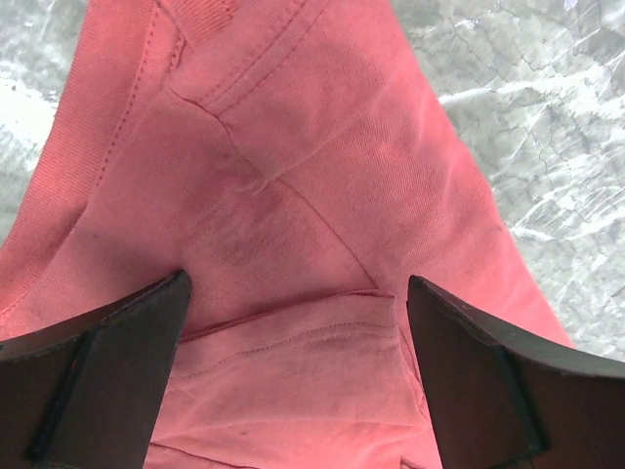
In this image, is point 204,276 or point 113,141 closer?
point 113,141

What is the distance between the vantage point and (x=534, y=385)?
0.063 meters

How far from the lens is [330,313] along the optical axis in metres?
0.173

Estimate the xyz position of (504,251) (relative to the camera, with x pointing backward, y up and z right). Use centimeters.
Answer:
(-18.9, -0.7, 9.6)

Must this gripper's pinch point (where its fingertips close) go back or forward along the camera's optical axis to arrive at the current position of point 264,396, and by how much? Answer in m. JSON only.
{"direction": "forward", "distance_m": 0.019}

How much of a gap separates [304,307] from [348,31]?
108 mm

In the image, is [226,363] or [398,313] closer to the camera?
[226,363]

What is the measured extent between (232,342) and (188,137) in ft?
0.274

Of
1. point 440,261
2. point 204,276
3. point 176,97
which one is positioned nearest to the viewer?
point 176,97

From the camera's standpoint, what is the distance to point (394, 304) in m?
0.182

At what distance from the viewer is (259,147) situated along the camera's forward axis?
138 millimetres

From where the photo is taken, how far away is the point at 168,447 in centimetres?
17.2

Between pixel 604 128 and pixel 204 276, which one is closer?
pixel 204 276

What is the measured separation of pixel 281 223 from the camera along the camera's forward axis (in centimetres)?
15.2

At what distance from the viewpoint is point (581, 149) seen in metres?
0.186

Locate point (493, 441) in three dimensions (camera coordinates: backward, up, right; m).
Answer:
(-0.078, -0.042, 0.037)

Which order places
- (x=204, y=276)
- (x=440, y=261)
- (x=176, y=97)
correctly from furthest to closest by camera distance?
(x=440, y=261)
(x=204, y=276)
(x=176, y=97)

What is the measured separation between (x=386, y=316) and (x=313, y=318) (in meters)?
0.036

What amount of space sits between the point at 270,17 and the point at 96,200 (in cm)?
8.3

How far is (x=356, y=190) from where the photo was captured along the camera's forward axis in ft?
0.503

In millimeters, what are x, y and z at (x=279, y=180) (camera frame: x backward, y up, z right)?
(-146, 22, -12)

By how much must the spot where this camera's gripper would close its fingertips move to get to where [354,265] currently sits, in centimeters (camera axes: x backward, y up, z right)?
(-2.1, 0.5, 2.5)

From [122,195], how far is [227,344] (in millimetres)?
71

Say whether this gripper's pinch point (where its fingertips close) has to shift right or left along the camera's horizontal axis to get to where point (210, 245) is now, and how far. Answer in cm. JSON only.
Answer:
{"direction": "left", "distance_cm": 3.3}

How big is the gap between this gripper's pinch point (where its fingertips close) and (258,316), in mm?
26

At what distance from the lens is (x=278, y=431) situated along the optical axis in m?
0.182

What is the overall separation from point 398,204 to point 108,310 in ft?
0.368
